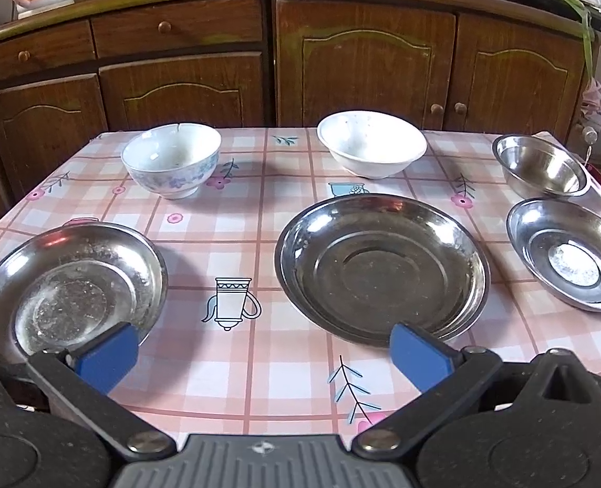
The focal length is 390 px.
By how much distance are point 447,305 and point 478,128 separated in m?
0.630

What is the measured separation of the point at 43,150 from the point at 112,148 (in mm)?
412

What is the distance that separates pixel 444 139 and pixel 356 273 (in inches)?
14.89

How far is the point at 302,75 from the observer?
0.753 m

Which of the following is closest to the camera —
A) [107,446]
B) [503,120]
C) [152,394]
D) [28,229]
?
[107,446]

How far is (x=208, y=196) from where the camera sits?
0.495m

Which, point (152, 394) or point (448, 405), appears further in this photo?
point (152, 394)

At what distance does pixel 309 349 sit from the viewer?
1.083 ft

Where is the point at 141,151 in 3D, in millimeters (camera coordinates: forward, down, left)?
(477, -123, 209)

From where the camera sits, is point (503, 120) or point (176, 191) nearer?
point (176, 191)

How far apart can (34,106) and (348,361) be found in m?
0.915

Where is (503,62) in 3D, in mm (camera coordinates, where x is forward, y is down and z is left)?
(715, -394, -457)

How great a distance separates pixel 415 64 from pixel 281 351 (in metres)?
0.668

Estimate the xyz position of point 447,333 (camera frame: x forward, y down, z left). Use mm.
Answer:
(315, 77, -128)

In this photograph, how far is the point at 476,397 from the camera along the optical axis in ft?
0.266

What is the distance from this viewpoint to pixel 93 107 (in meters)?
0.767

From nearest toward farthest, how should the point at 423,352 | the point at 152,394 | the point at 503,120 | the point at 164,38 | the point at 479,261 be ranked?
the point at 423,352, the point at 152,394, the point at 479,261, the point at 164,38, the point at 503,120

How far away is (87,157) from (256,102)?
382 mm

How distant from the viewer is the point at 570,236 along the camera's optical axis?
446 mm

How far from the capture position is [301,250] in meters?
0.400

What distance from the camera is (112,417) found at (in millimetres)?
65

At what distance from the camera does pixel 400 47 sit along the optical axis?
71.0 cm

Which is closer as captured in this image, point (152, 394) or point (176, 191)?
point (152, 394)
